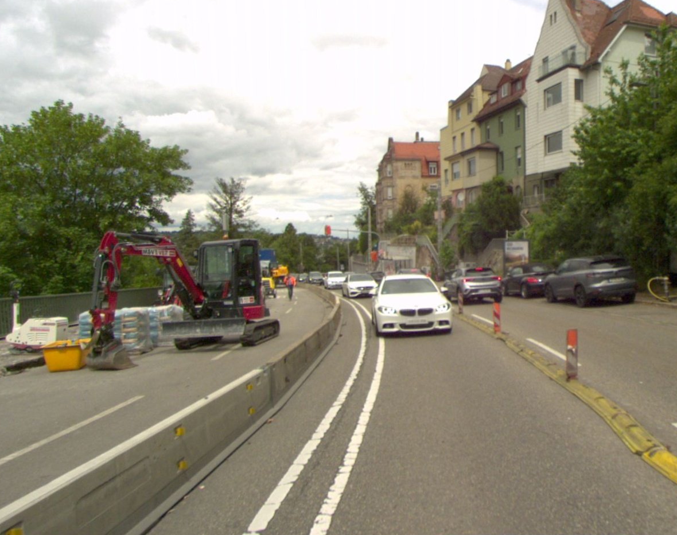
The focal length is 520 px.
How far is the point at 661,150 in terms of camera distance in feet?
50.1

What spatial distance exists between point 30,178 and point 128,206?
349cm

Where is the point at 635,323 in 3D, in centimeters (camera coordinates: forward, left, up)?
(1166, -738, -138)

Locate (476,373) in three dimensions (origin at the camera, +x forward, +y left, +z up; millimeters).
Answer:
(8061, -2263, -1703)

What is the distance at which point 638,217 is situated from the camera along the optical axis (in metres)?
15.8

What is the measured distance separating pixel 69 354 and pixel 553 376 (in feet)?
27.6

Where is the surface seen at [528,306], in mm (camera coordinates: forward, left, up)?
(18509, -7204, -1466)

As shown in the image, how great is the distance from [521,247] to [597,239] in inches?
194

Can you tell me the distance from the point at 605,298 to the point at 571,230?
759 cm

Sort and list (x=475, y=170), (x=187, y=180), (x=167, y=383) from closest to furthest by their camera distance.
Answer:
(x=167, y=383) < (x=187, y=180) < (x=475, y=170)

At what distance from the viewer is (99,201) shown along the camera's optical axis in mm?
23408

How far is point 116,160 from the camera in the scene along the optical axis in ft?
78.5

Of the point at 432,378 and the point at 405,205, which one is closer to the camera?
the point at 432,378

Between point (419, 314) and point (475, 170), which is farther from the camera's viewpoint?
point (475, 170)

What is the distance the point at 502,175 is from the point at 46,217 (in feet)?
123

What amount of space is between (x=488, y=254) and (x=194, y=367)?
34.3m

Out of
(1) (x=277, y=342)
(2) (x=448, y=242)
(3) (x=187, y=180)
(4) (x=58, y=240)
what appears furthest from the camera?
(2) (x=448, y=242)

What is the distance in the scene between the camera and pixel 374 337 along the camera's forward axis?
13.3 m

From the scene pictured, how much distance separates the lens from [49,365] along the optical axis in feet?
41.2

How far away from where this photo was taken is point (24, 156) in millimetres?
23837

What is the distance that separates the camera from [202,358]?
1189 centimetres

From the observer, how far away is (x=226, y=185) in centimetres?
8560

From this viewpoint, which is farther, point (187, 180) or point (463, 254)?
point (463, 254)
